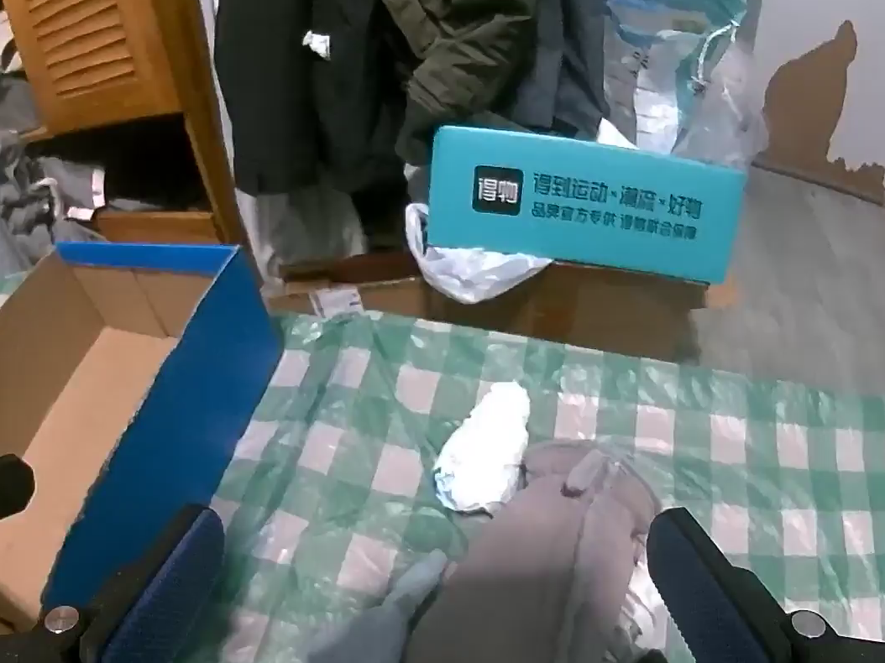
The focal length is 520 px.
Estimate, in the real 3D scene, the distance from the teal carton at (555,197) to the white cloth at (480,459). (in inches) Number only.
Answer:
12.8
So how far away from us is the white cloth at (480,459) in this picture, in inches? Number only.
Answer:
12.4
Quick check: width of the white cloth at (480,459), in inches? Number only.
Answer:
1.9
